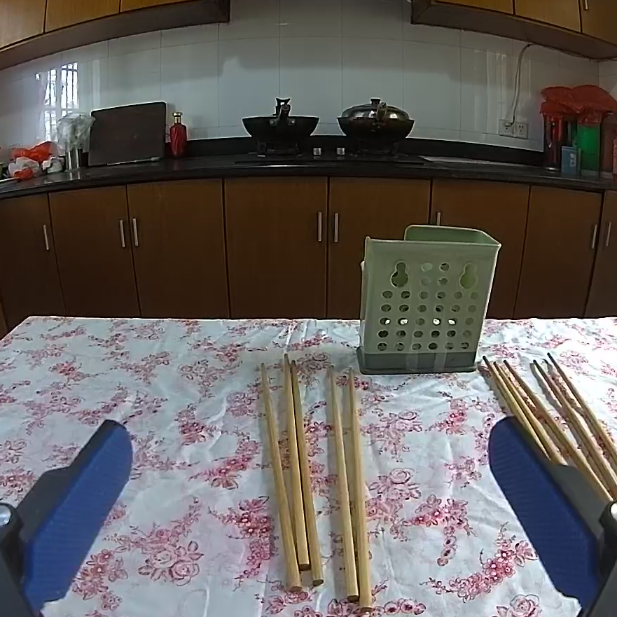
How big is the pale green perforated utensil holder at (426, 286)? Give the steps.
Physical span ≈ 15.4 cm
Edge pixels: (425, 371), (433, 225)
Span in pixels = √((433 - 425)² + (371 - 225)²) = 146 px
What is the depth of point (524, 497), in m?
0.092
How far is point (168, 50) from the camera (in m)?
1.766
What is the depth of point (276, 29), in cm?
174.0
